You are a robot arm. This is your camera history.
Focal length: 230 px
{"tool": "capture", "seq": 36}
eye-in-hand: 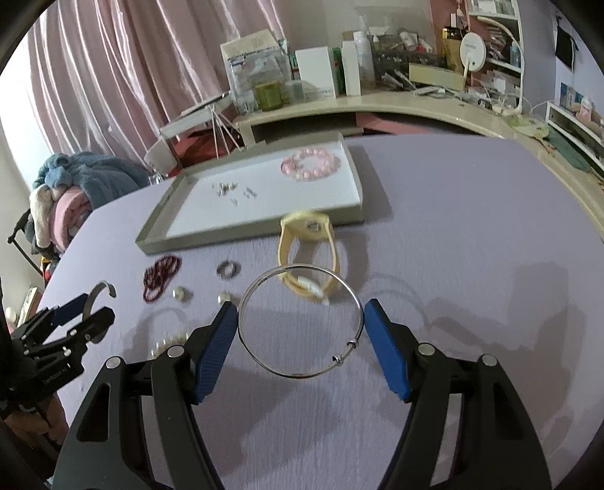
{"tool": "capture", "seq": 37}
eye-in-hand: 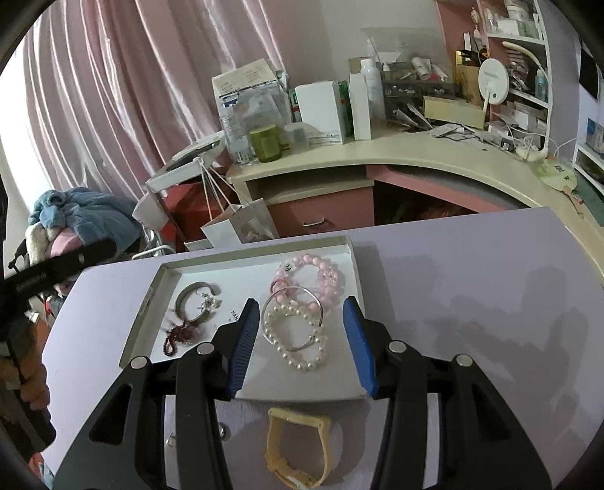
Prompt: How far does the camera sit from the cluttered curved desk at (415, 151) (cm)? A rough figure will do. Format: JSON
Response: {"value_cm": 51}

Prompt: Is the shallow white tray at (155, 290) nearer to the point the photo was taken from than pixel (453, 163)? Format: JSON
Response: {"value": true}

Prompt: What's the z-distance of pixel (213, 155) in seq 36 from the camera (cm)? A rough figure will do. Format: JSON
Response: {"value_cm": 68}

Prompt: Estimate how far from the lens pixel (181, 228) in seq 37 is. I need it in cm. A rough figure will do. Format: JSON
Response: {"value_cm": 69}

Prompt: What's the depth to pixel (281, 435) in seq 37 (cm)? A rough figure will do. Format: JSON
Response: {"value_cm": 15}

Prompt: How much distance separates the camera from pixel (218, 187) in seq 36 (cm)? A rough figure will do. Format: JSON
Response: {"value_cm": 35}

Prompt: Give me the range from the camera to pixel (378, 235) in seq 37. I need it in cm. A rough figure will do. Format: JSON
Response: {"value_cm": 30}

